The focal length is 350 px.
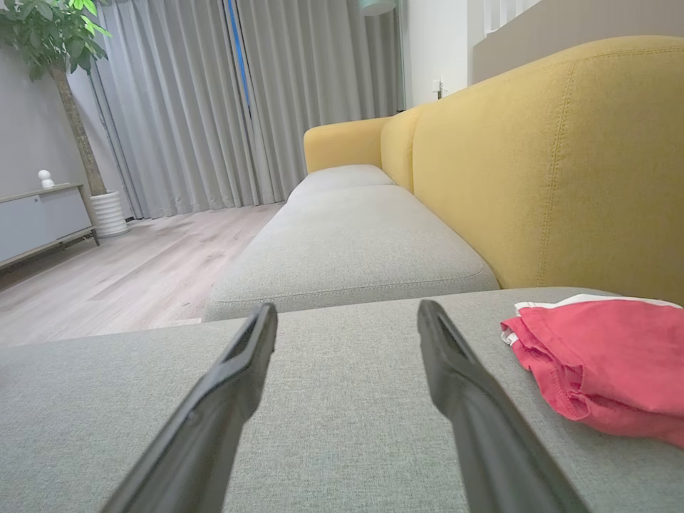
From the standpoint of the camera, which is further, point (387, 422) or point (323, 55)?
point (323, 55)

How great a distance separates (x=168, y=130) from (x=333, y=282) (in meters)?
3.556

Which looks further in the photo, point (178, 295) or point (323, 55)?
point (323, 55)

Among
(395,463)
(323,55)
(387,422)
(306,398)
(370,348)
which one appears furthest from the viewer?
(323,55)

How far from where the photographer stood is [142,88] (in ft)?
11.124

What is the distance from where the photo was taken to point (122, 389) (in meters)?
0.326

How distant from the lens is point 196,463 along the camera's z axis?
62mm

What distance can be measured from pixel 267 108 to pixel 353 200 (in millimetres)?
2655

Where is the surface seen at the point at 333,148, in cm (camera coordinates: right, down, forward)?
(-6.2, -81.9, 275.5)

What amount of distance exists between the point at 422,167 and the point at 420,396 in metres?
1.214

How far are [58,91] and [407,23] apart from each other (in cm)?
279.9

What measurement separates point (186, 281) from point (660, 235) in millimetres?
1760

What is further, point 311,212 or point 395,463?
point 311,212

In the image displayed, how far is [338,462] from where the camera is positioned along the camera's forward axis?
0.223 m

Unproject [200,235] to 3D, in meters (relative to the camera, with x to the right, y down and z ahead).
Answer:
(-1.074, -0.157, 2.691)

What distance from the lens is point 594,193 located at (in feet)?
1.685

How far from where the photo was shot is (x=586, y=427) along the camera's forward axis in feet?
0.761

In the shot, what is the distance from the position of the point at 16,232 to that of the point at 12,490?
8.330 feet

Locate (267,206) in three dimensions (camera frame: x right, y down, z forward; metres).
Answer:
(-0.735, -0.492, 3.528)

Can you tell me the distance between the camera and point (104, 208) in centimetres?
290.4

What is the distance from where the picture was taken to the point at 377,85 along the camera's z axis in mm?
3386

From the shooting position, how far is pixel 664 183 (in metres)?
0.503

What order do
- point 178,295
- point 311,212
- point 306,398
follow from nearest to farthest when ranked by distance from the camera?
point 306,398, point 311,212, point 178,295
